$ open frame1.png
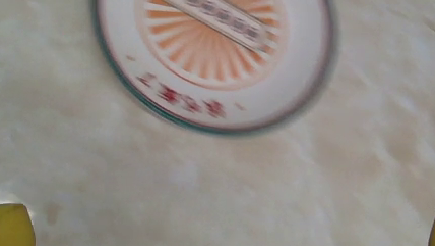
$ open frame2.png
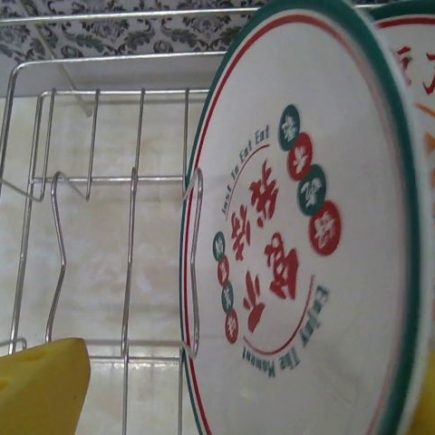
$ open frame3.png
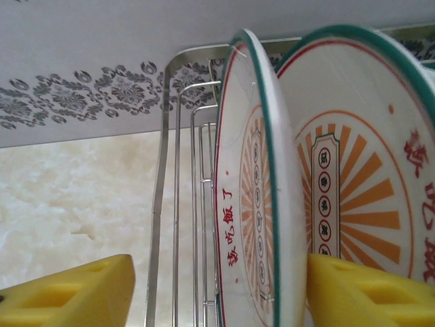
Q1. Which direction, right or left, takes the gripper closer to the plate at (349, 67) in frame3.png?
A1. Right

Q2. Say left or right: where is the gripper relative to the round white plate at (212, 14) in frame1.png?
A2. Right

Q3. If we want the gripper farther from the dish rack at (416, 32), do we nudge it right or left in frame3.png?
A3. Left

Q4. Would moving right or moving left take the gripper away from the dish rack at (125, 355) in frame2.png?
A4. Right

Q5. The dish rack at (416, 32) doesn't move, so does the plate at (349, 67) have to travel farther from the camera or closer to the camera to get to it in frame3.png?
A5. Farther

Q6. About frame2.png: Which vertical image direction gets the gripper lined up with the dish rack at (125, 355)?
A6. Down

